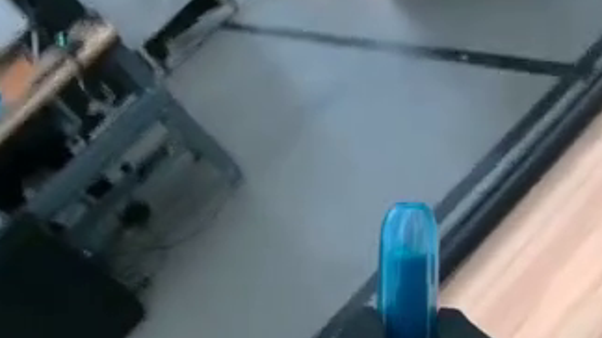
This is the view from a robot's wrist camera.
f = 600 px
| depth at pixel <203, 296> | 227.9 centimeters |
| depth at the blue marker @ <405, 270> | 9.8 centimeters |
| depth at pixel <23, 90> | 256.5 centimeters |
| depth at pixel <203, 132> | 282.6 centimeters |
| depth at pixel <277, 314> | 194.5 centimeters |
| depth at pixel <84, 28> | 263.0 centimeters |
